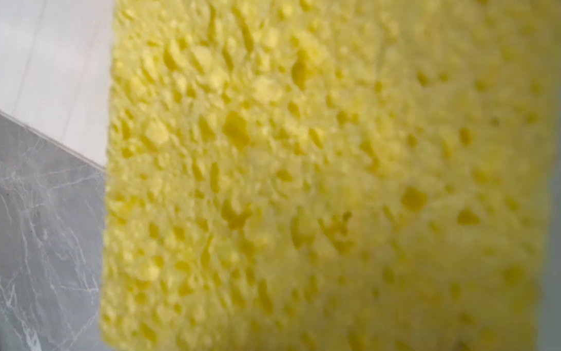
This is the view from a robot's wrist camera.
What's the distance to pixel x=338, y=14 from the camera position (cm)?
6.0 cm.

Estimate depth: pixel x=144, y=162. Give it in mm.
66 mm.

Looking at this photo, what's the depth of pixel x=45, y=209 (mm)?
165 mm.

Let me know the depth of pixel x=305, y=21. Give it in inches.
2.4 in.

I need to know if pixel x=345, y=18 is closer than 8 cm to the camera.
Yes.

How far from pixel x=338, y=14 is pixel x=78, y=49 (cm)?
7.0 cm.

